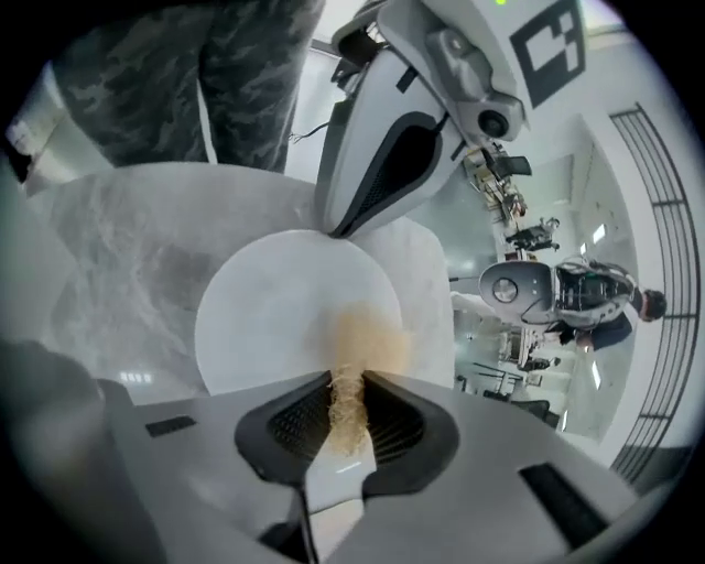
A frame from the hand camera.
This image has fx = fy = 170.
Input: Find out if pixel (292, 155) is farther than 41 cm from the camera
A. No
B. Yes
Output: B
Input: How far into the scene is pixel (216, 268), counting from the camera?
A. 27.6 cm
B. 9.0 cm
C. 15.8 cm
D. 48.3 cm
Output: B
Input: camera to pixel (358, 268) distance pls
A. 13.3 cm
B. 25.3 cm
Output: A
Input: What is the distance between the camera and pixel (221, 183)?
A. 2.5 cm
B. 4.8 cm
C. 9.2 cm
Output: C
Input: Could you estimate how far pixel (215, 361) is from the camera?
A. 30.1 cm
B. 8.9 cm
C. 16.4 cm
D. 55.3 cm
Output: B
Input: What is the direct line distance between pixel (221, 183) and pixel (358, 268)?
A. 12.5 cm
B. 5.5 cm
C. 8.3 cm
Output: A
